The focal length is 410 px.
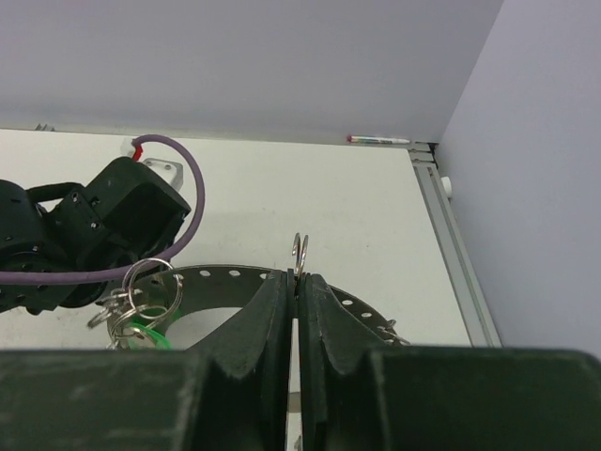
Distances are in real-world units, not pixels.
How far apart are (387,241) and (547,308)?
0.232 meters

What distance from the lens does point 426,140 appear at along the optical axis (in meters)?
0.832

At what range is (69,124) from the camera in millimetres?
757

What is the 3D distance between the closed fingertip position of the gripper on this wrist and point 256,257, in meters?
0.449

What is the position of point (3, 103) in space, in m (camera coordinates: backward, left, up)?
(-0.726, 0.534, 0.219)

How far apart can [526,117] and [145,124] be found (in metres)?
0.648

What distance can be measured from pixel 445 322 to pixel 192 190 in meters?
0.433

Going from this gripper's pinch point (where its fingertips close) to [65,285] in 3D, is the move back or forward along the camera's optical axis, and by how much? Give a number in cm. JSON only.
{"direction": "forward", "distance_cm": 11.9}

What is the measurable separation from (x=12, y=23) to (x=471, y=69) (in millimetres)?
745

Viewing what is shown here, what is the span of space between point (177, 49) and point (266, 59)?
0.145 m

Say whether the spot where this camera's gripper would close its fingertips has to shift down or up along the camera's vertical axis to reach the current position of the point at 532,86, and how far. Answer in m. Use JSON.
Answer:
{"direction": "up", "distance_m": 0.208}

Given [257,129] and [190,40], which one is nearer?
[190,40]

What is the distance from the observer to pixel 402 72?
0.709 m

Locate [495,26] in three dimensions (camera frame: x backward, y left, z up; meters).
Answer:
(-0.644, -0.312, 0.318)

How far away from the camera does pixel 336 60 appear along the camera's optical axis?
687 mm

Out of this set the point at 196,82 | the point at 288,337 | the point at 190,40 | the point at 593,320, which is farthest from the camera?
the point at 196,82

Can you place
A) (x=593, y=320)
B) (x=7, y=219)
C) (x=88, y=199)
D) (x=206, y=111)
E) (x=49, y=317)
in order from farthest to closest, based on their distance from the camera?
(x=206, y=111) > (x=49, y=317) > (x=593, y=320) > (x=88, y=199) > (x=7, y=219)

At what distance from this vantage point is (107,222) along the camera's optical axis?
0.287 meters

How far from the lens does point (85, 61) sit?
2.198ft

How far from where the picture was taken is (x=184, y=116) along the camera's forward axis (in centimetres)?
76.5

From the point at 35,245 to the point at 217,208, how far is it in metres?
0.396

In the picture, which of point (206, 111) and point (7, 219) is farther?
point (206, 111)

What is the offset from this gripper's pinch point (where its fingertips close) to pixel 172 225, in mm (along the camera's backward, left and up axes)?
(-178, 100, 18)

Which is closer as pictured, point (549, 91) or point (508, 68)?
point (549, 91)

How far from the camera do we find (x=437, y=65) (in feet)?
2.298

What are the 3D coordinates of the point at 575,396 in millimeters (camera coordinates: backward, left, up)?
(-32, -22, -13)

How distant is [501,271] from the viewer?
60.5 cm
